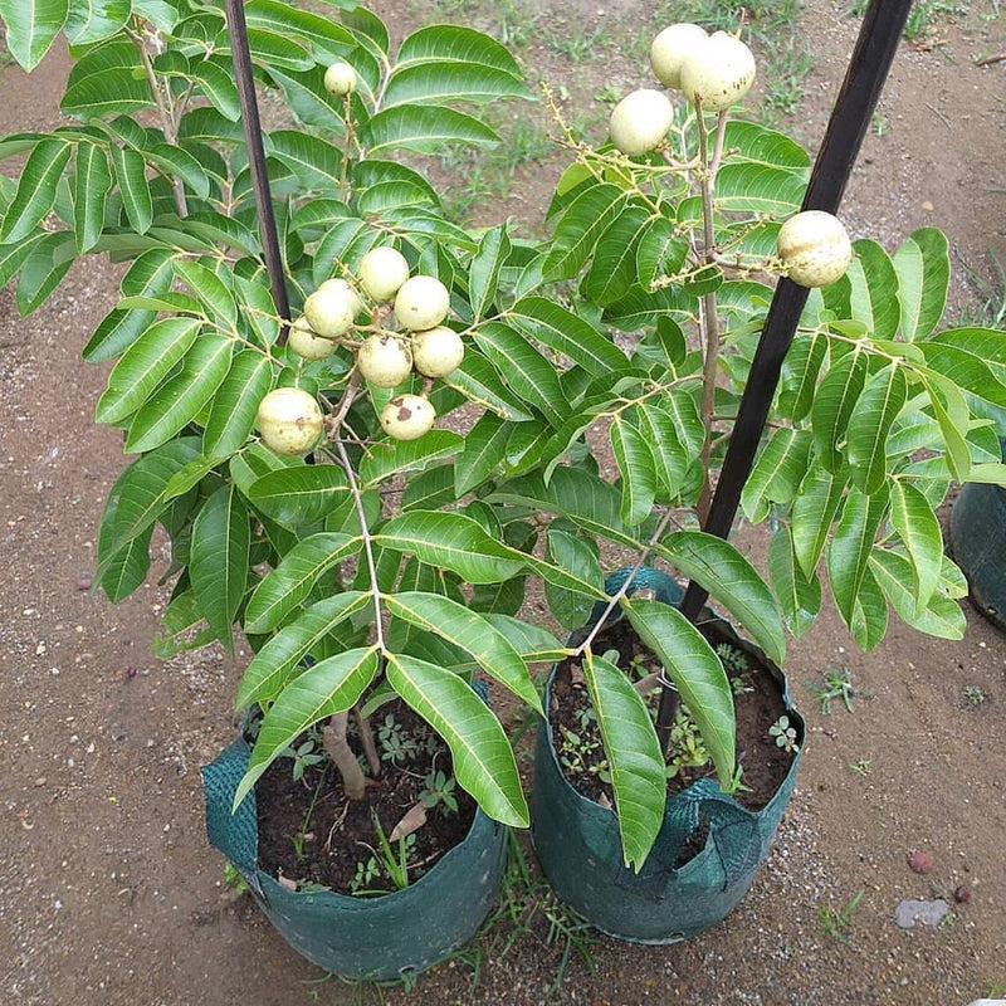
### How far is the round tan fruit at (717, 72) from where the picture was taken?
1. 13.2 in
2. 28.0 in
2

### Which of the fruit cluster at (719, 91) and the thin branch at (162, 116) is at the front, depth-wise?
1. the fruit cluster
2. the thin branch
1

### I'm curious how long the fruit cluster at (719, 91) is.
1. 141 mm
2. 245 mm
1

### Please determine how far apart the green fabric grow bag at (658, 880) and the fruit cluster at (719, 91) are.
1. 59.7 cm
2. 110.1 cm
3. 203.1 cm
1

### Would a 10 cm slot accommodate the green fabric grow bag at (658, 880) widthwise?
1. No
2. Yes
1

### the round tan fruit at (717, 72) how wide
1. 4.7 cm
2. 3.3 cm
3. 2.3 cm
2

